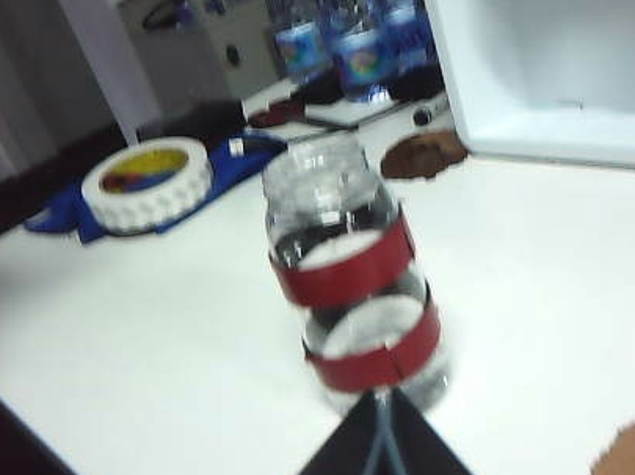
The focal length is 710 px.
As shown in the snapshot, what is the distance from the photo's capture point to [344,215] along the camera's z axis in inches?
11.85

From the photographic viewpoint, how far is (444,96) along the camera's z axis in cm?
68.6

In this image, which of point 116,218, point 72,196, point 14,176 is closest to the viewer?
point 116,218

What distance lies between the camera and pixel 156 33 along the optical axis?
2274 millimetres

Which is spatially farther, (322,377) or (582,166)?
(582,166)

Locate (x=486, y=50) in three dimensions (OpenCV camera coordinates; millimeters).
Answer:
(128, -141, 528)

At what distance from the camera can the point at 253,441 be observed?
1.237 feet

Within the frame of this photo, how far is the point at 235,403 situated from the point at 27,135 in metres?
4.058

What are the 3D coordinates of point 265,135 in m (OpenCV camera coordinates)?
(-0.052, -0.104, 0.728)

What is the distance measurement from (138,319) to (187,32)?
1743mm

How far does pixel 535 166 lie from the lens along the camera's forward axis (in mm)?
513

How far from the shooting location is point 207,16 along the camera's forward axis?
2.017 meters

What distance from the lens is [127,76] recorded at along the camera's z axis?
2560mm

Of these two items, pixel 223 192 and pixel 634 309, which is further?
pixel 223 192

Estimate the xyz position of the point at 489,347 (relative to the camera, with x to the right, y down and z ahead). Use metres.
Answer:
(0.090, 0.057, 0.368)

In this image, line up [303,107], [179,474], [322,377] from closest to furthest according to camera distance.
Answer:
[322,377] → [179,474] → [303,107]

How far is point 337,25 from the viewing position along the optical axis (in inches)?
29.90

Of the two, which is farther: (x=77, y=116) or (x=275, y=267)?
(x=77, y=116)

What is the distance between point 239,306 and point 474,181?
0.646ft

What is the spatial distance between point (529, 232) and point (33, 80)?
4080mm

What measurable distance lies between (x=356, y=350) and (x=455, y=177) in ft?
0.860

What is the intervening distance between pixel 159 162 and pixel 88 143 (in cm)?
381.6

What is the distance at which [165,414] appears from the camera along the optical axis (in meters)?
0.425
